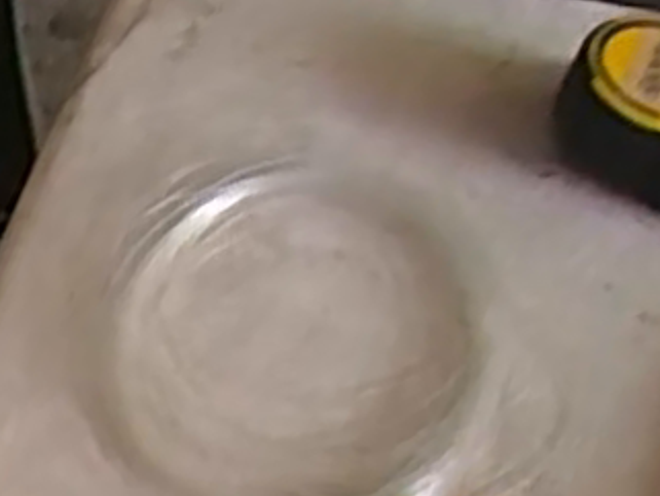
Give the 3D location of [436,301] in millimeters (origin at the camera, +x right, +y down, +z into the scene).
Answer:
(38, 19, 548)

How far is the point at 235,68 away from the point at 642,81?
158 millimetres

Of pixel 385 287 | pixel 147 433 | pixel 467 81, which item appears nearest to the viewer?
pixel 147 433

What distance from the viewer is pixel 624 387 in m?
0.529

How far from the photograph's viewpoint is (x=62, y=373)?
50.4 cm

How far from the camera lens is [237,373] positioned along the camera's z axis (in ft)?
1.685

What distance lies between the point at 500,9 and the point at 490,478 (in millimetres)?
229

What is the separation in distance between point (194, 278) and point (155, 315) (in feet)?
0.088

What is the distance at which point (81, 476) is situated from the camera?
47.8 centimetres

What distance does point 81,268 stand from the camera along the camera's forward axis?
537 millimetres

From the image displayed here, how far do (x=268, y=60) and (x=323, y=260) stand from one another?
0.102 m

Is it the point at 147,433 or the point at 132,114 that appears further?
the point at 132,114

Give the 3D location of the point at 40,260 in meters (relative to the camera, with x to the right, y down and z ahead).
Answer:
(-0.105, 0.004, 0.537)

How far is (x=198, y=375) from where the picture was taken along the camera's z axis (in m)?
0.510

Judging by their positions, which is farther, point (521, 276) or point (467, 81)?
point (467, 81)

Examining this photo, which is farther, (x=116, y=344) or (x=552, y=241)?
(x=552, y=241)

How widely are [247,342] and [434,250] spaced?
0.082m

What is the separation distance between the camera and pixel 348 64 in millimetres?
623

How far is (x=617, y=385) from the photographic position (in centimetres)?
53.0

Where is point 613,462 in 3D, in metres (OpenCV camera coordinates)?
(0.093, 0.071, 0.510)

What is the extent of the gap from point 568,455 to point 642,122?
0.438 feet

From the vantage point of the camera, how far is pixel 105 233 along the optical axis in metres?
0.548

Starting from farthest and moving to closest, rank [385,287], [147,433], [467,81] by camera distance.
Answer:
[467,81]
[385,287]
[147,433]
